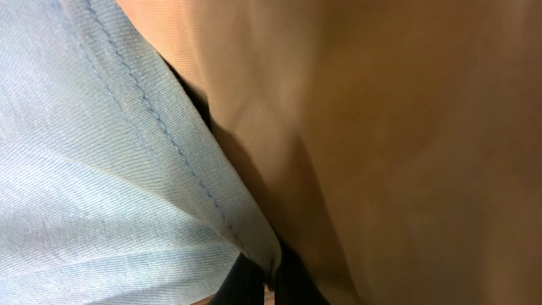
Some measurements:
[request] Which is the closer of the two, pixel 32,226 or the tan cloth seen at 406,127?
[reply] tan cloth seen at 406,127
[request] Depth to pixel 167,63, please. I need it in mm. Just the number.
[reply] 85
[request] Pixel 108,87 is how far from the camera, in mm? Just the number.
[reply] 84
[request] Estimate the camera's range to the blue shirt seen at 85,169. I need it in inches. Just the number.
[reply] 3.8
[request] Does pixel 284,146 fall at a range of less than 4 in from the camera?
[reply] yes
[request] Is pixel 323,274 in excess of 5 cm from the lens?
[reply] yes
